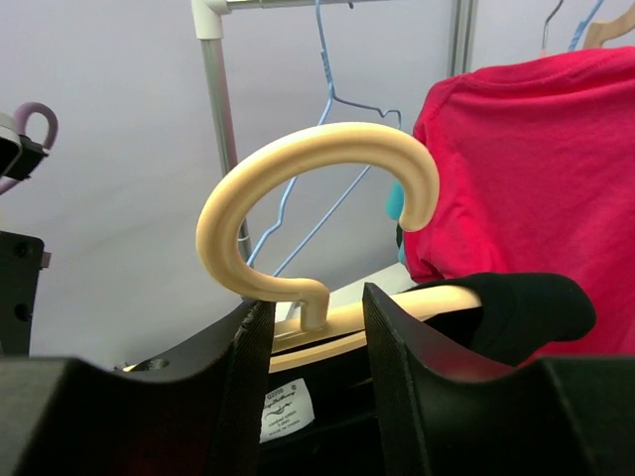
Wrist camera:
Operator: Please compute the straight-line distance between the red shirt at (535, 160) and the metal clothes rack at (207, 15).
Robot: approximately 34.9 centimetres
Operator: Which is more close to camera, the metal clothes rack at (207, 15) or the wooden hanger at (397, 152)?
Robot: the wooden hanger
